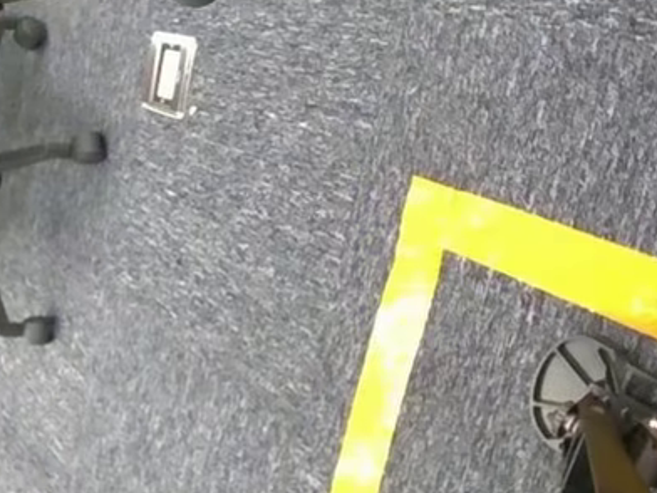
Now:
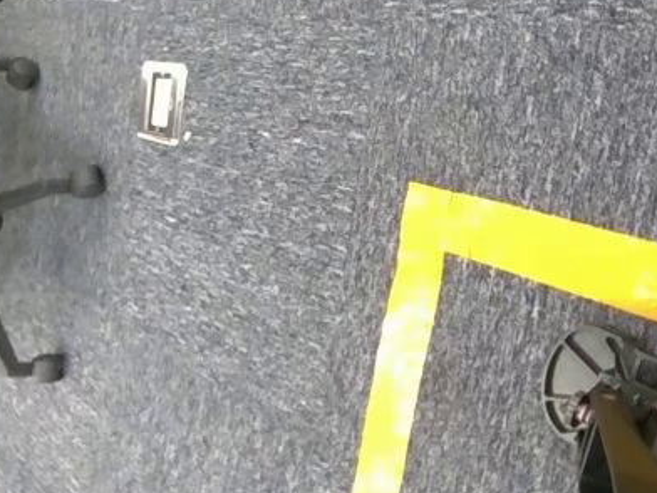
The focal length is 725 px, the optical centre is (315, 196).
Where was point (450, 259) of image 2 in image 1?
[448, 256]
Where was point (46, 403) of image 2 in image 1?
[34, 364]
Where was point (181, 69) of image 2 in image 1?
[191, 42]
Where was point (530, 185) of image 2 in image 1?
[535, 190]
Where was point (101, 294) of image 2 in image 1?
[95, 261]
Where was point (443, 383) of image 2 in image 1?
[432, 379]
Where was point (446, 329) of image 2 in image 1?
[439, 326]
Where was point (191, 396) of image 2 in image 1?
[179, 369]
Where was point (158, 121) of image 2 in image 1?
[164, 93]
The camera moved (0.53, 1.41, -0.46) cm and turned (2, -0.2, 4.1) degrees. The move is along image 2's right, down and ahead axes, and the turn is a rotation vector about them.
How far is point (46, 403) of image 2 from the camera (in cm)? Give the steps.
Match in image 1: (34, 364)
Lens distortion: small
With the camera's turn undone = (34, 364) rotated by (-2, 0.2, -4.1) degrees = (48, 410)
Shift in y = 410 - 403 = 7 px, too small to triangulate
Depth ≈ 139.9 cm
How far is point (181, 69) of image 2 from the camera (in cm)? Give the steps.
Match in image 1: (191, 42)
Lens distortion: small
With the camera's turn undone = (191, 42) rotated by (-2, 0.2, -4.1) degrees = (185, 77)
Shift in y = 77 - 69 = 8 px, too small to triangulate
Depth ≈ 110.6 cm
